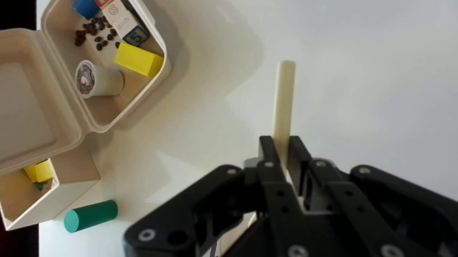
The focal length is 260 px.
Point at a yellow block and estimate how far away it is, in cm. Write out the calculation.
Pixel: (134, 58)
Edges: (134, 71), (143, 49)
Apparent size = sqrt((143 - 134)^2 + (71 - 49)^2) = 24 px
Actual size: about 2.9 cm
Depth = focal length * actual size / apparent size = 260 * 2.9 / 24 = 31.4 cm
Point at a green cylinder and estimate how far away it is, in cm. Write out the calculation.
Pixel: (86, 216)
Edges: (87, 205), (93, 225)
Apparent size = sqrt((93 - 87)^2 + (225 - 205)^2) = 21 px
Actual size: about 2.8 cm
Depth = focal length * actual size / apparent size = 260 * 2.8 / 21 = 34.7 cm
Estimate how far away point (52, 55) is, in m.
0.397
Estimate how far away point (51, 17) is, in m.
0.413
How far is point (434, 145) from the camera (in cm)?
23.8
